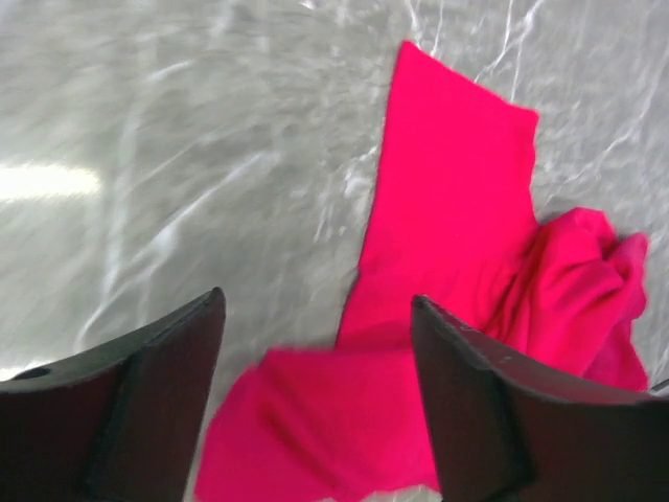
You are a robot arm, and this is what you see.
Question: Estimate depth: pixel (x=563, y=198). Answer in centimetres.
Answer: 42.2 centimetres.

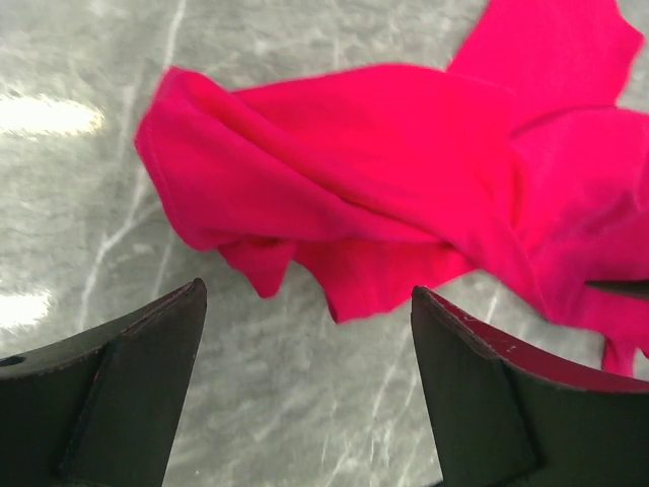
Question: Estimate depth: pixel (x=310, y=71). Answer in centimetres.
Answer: 22.4 centimetres.

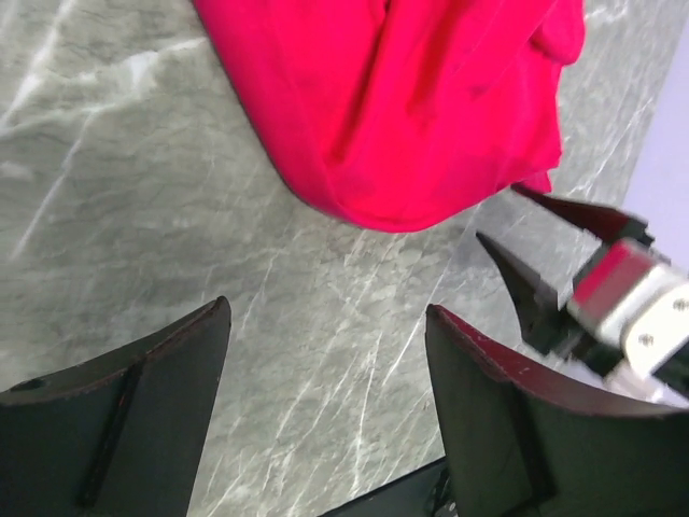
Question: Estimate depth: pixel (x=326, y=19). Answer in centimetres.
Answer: 19.7 centimetres.

